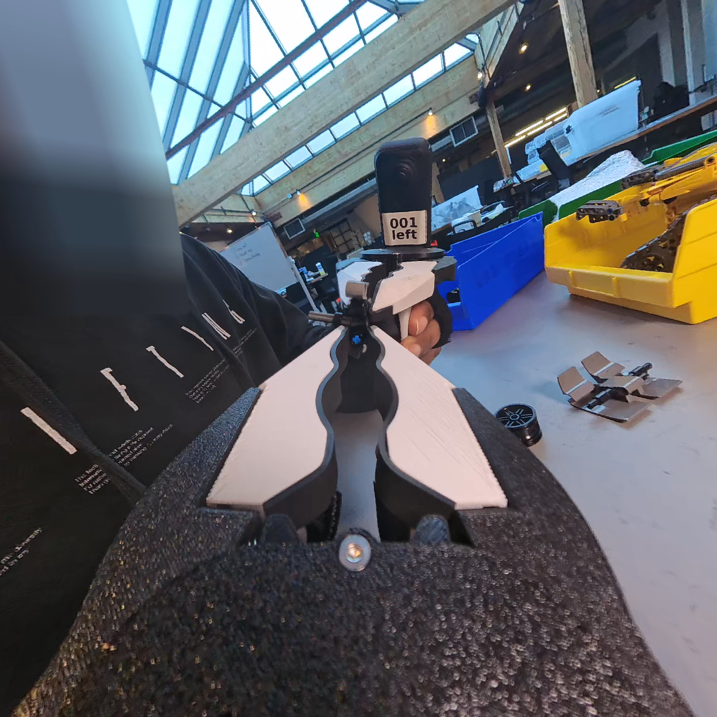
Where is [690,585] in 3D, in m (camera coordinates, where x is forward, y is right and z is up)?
(0.126, 0.139, -0.095)

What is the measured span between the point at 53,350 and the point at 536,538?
25.9 cm

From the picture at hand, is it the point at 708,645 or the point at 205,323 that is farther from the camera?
the point at 205,323

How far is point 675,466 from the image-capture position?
170mm

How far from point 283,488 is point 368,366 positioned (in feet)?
1.004

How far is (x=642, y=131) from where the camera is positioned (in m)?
2.336

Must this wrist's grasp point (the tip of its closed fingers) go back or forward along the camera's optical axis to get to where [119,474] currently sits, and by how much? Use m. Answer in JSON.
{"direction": "forward", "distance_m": 0.024}

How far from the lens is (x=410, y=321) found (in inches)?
7.82

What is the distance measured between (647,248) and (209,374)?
46.9 centimetres

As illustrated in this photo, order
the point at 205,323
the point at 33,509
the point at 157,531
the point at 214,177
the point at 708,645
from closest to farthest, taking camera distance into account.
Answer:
the point at 157,531 < the point at 708,645 < the point at 33,509 < the point at 205,323 < the point at 214,177

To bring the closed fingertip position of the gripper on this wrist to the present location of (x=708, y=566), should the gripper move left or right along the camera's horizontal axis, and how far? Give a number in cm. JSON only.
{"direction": "right", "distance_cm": 15.0}

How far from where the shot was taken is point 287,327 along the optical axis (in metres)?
0.426

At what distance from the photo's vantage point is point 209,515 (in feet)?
0.200

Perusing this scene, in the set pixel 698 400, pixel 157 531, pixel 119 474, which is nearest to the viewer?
pixel 157 531

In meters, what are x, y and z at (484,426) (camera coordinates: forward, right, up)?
(0.082, 0.034, -0.019)

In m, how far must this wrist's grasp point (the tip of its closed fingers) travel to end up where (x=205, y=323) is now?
0.199

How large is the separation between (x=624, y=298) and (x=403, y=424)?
1.246 feet

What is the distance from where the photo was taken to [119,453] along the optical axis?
7.33 inches

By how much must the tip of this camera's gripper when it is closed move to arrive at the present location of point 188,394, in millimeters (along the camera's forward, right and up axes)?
(88, -136, -43)

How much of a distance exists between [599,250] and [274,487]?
526 millimetres

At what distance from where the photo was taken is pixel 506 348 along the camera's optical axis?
0.377 metres

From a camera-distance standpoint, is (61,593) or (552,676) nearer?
(552,676)

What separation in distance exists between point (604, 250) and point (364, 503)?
1.510ft

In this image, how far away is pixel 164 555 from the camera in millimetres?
55

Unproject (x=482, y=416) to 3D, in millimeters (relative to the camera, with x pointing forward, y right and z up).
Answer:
(85, 35, -16)

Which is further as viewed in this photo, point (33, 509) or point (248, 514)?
point (33, 509)

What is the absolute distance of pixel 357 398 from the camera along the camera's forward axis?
393 mm
